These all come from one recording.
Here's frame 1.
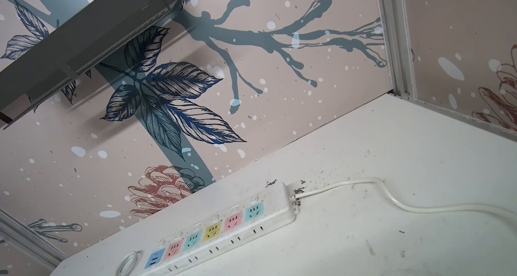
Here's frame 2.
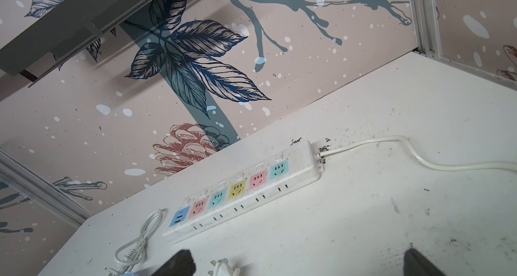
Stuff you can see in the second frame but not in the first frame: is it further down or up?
Down.
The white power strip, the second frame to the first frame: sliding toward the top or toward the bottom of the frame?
Toward the bottom.
